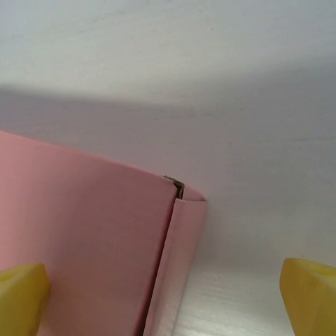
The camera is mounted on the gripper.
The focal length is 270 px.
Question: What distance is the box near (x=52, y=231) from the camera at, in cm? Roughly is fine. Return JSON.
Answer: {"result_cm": 10}

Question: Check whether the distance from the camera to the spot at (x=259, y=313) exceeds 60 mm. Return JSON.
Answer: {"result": true}

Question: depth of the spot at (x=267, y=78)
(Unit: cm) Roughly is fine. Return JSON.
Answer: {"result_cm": 11}

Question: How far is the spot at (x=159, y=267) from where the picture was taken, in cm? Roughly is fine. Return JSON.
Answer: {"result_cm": 8}

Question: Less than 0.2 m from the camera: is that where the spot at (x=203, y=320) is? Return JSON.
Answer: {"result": true}

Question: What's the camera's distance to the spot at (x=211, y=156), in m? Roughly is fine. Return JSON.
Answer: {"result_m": 0.12}

